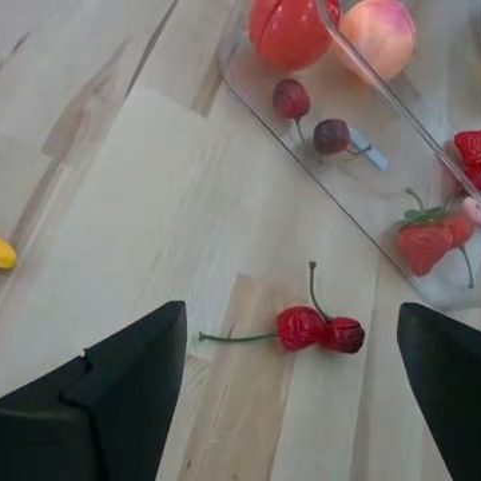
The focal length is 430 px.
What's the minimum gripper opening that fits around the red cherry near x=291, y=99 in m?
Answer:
0.023 metres.
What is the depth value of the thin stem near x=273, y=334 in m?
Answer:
0.225 metres.
